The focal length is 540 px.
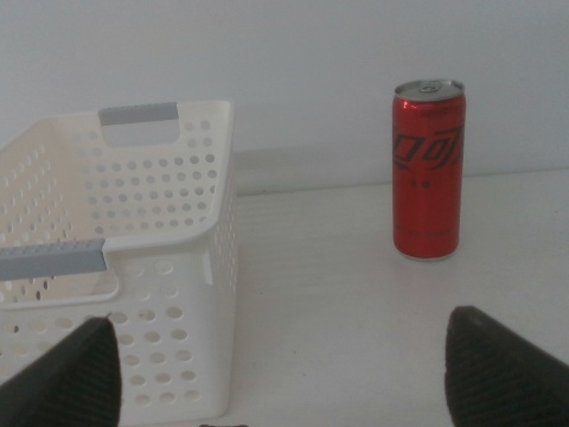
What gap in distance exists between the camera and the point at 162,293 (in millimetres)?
279

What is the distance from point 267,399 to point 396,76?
0.39m

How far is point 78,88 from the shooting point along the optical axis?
1.906ft

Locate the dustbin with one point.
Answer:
(89, 273)

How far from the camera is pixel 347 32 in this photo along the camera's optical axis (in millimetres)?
568

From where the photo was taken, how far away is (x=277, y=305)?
445 mm

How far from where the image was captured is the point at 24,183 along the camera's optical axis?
432 millimetres

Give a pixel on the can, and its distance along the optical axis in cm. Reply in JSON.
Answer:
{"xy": [428, 170], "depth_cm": 41.4}

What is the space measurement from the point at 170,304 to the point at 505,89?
0.48 m

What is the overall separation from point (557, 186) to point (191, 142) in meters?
0.40

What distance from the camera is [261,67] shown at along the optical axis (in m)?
0.58

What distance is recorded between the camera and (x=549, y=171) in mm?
643

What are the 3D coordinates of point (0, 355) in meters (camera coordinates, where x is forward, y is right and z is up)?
(0.302, -0.162, -0.081)

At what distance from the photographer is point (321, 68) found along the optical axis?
58.5 cm

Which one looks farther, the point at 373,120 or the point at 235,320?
the point at 373,120

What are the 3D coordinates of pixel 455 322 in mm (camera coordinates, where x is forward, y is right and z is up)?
(115, 36, -23)

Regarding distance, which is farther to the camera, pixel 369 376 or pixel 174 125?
pixel 174 125

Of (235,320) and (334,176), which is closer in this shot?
(235,320)

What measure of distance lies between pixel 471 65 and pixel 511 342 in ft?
1.80
